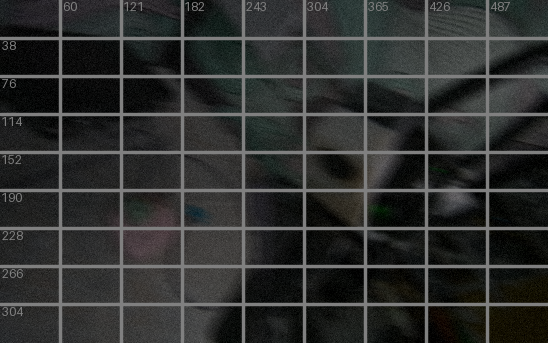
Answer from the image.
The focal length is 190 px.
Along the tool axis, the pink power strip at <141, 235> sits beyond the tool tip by 20.4cm.
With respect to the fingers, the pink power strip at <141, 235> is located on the left.
